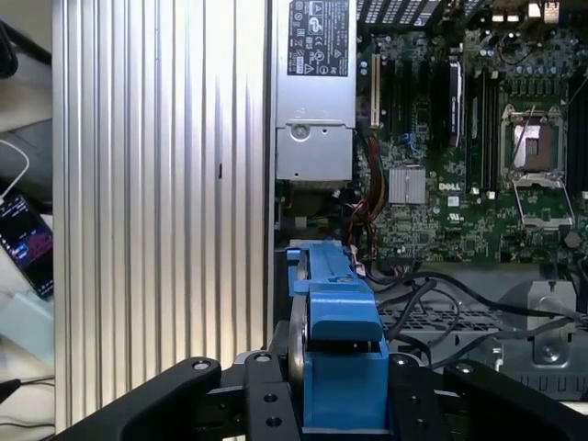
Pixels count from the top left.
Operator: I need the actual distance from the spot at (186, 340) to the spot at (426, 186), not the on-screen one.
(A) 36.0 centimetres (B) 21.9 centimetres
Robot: A
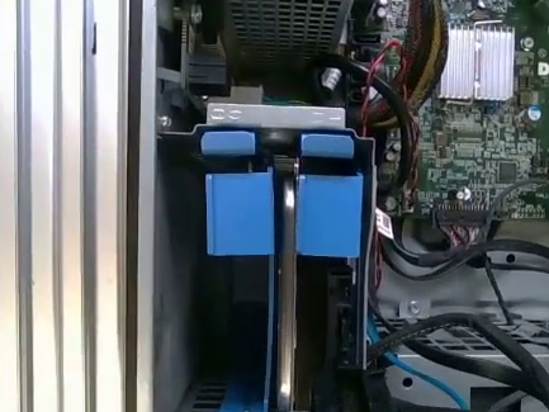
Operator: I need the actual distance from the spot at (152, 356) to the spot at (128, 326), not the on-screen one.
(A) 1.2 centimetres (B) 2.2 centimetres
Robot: A
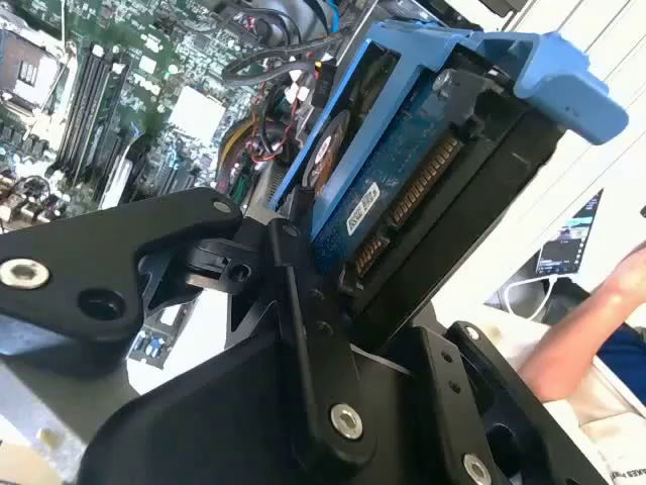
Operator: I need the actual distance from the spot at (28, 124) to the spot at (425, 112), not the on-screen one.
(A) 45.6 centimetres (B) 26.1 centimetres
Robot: A
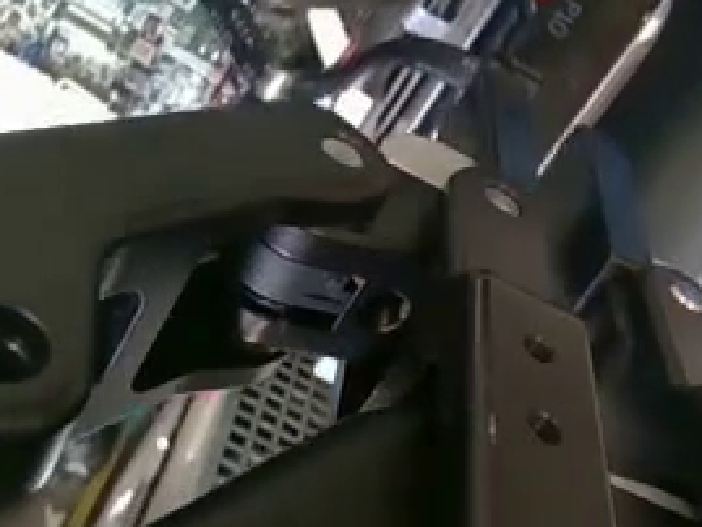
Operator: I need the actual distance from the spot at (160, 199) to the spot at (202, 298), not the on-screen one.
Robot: 1.7 centimetres
